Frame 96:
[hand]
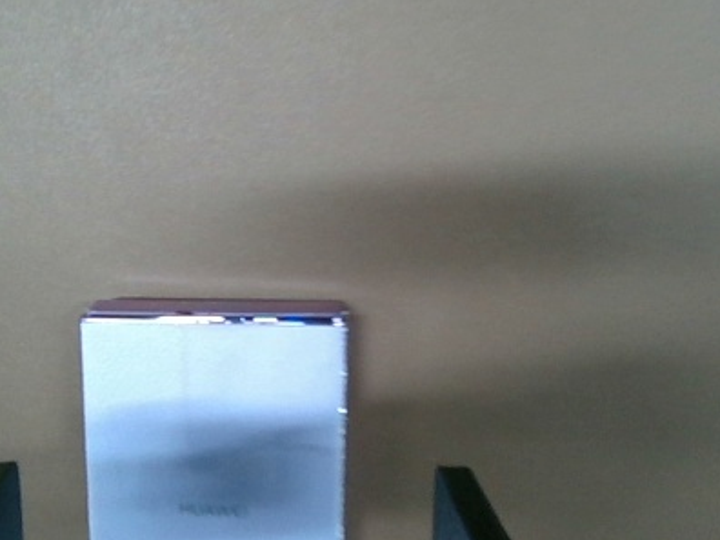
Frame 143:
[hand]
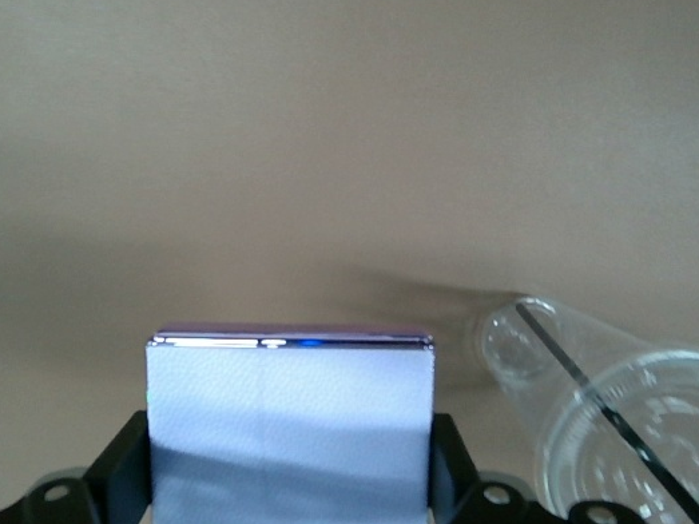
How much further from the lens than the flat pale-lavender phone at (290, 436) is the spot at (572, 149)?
Approximately 191 millimetres
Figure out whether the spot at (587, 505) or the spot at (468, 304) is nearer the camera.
The spot at (587, 505)
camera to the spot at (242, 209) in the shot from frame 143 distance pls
Approximately 322 millimetres
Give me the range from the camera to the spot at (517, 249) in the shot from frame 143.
Approximately 340 millimetres
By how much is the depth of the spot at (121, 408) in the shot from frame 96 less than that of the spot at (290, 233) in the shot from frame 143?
132 millimetres
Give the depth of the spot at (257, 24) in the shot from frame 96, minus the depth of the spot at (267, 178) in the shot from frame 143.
-128 millimetres
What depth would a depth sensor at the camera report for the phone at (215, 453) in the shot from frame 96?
Approximately 198 millimetres
